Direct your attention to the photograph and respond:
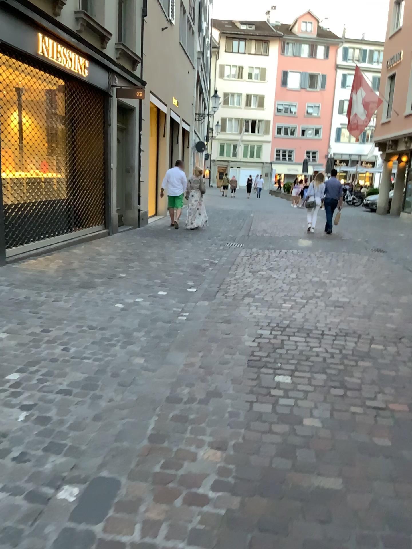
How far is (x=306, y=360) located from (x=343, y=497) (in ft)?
4.82

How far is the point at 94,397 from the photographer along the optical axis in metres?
2.66

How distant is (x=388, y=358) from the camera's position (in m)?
3.38

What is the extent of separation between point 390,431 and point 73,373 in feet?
6.28

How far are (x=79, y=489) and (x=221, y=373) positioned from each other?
1354 millimetres

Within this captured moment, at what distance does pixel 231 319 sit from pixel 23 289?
6.92 feet

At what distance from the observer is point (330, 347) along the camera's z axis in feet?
11.7

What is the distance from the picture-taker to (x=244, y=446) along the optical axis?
221 cm

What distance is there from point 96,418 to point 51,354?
95 cm

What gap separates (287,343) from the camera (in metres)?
3.65

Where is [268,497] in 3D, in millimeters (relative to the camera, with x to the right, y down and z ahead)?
(257, 934, 1860)

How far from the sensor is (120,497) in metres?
1.84

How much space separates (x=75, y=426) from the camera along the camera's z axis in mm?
2336

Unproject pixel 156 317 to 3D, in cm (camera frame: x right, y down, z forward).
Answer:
(-45, 45, 421)

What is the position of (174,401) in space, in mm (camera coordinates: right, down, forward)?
(-183, 776, 2668)

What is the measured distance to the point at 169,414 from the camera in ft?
8.25

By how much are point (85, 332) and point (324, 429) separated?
80.8 inches

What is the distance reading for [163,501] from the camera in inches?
71.5
